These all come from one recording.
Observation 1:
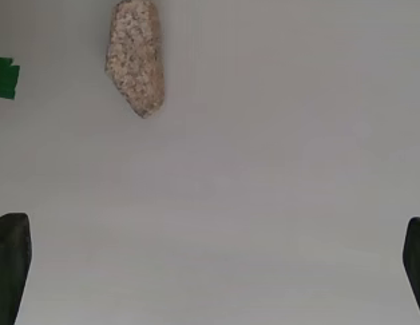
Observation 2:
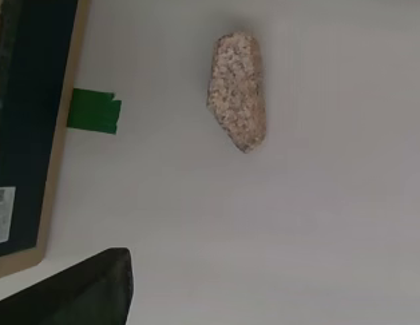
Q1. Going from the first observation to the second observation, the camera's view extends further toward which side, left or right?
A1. left

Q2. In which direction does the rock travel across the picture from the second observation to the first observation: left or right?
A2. left

